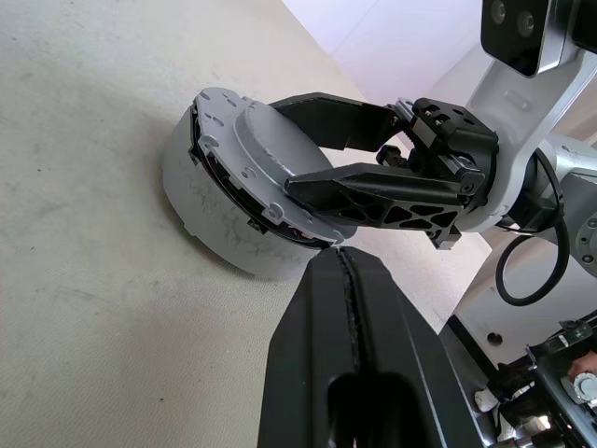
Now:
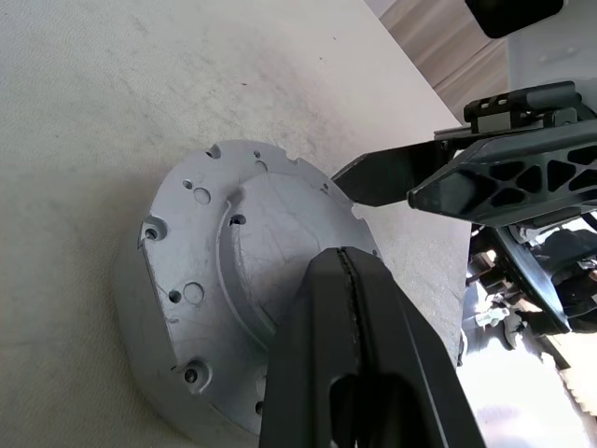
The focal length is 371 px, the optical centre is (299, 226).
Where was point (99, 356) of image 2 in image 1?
[131, 191]
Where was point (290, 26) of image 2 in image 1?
hidden
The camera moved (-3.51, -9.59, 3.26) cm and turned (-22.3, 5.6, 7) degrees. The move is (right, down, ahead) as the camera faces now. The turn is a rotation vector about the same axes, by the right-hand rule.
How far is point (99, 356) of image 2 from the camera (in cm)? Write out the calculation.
Same point in image 1: (131, 191)
Lens distortion: small
With the camera's turn undone = (131, 191) rotated by (22.3, -5.6, -7) degrees = (49, 53)
Disparity in y = 53 - 356 = -303 px
Pixels from centre = 53 - 226 = -173 px
Depth = (focal length · move down - pixels from centre · move ahead) / disparity = (371 · (-9.59) - (-173) · 3.26) / (-303) = (-3557.89 - (-563.98)) / (-303) = -2993.91 / (-303) = 9.9 cm
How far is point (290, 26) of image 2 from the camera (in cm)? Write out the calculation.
Same point in image 1: hidden, so can't triangulate
Estimated depth ≈ 31.0 cm
